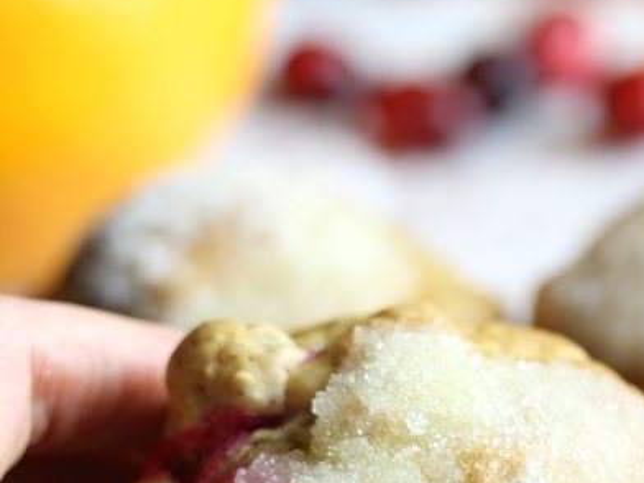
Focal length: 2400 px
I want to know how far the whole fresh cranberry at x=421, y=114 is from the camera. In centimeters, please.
It's 41.0 centimeters away.
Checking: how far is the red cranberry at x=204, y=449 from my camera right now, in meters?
Depth: 0.244 meters.
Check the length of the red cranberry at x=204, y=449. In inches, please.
Estimated 0.6 inches.
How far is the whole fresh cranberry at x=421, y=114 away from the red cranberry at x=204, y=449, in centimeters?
roughly 17.8 centimeters
